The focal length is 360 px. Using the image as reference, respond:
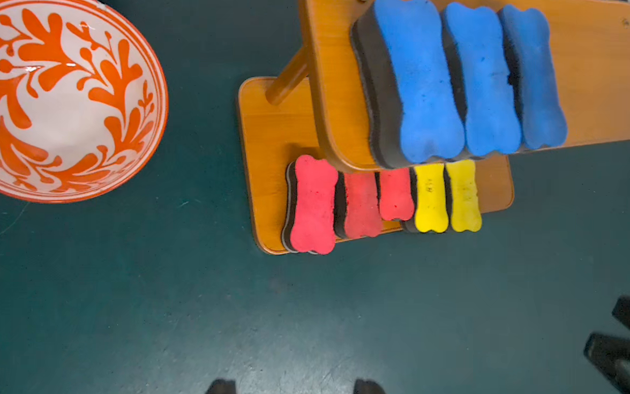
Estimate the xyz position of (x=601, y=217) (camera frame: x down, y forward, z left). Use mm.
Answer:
(25, 484, -367)

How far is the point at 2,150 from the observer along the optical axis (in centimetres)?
19.8

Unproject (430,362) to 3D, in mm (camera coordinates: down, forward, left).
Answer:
(145, 343, -107)

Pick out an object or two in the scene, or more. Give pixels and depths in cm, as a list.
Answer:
- orange two-tier wooden shelf [595,70]: 25.2 cm

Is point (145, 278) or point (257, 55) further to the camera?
point (257, 55)

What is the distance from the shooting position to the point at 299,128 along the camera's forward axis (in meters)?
0.303

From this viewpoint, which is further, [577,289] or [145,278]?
[577,289]

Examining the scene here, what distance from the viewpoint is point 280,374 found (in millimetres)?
281

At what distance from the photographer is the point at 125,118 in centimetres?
23.5

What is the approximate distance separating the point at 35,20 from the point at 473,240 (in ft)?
1.313

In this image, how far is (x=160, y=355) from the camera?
0.246 metres

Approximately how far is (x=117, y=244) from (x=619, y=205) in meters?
0.603

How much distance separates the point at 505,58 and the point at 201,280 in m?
0.232

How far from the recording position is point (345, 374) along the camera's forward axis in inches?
11.98

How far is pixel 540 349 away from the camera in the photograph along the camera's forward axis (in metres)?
0.408

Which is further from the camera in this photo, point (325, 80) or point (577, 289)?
point (577, 289)

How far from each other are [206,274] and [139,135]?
105 mm

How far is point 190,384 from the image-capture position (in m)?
0.252
